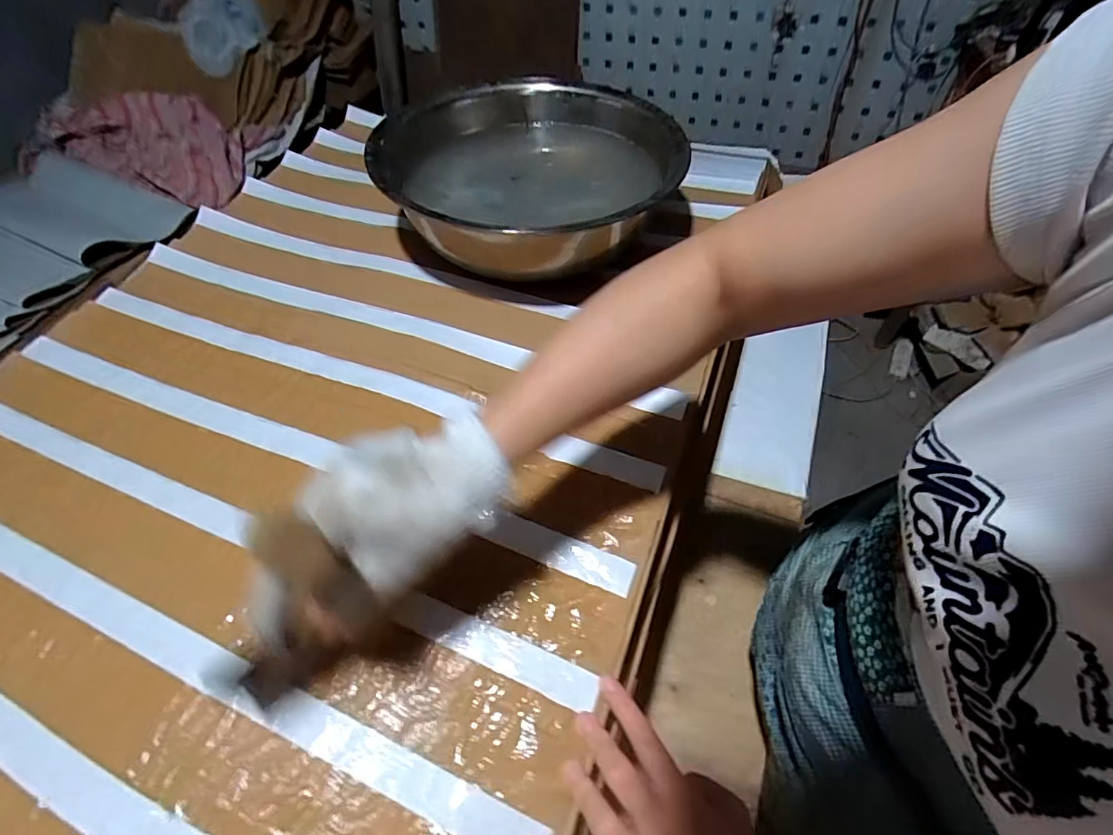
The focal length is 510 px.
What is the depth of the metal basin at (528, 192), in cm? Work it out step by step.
Edge pixels: (374, 184), (685, 134)
Physical span ≈ 39.6 cm
Apparent span = √((685 - 374)² + (184 - 134)²) = 315 px
Distance = focal length × physical span / apparent span = 510 × 39.6 / 315 = 64.1 cm
